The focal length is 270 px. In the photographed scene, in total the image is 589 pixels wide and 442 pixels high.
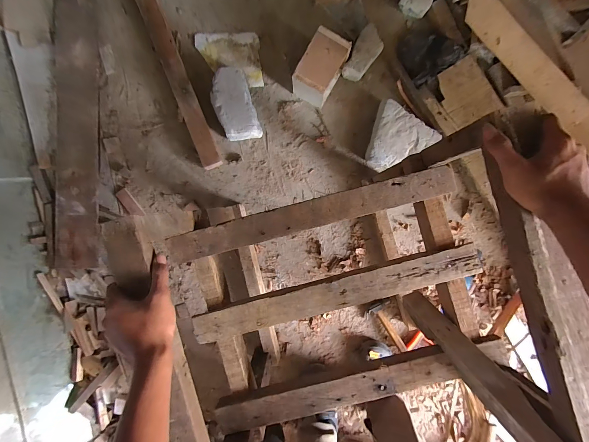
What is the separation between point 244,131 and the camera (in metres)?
0.84

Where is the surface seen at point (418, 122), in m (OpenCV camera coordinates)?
(0.373, -0.297, 0.823)

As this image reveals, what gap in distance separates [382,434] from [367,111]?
89.2 cm

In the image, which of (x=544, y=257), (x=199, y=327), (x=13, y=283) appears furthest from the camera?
(x=13, y=283)

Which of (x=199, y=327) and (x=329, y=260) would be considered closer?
(x=199, y=327)

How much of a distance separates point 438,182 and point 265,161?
0.54 meters

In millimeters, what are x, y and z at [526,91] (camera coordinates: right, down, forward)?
(669, -372, 791)

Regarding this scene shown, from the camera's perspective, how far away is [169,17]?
87.3cm

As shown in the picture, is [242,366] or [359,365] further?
[359,365]

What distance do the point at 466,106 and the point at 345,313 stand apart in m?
0.76

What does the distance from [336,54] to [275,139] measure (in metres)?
0.30

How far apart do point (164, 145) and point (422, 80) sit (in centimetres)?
84.1

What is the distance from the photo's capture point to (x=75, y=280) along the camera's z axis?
0.92 m

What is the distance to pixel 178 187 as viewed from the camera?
89.5 cm

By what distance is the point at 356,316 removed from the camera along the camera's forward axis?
2.957ft

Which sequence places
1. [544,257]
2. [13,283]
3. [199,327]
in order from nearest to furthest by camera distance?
[544,257] → [199,327] → [13,283]

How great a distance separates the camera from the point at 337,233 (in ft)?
2.95

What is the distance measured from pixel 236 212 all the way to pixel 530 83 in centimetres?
93.6

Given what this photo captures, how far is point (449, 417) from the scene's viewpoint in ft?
2.98

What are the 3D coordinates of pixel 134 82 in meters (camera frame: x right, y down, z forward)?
(-0.522, -0.452, 0.893)

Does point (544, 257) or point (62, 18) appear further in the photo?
point (62, 18)

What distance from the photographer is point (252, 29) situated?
87.9cm

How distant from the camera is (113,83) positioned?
2.918 feet
